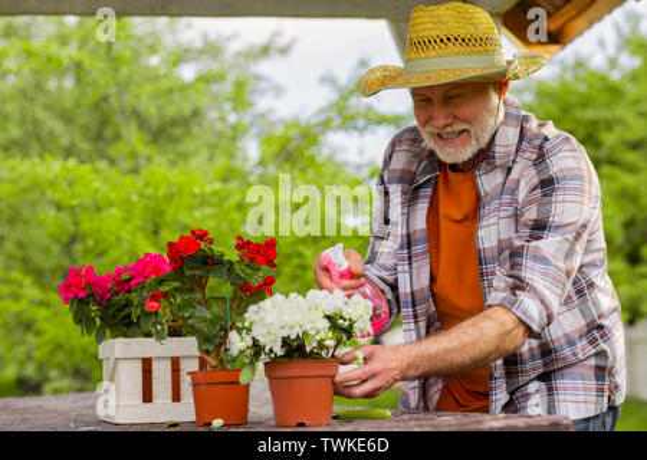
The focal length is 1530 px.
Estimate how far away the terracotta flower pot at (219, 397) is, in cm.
299.4
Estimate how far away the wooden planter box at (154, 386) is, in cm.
328.1
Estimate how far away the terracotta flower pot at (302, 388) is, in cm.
287.0
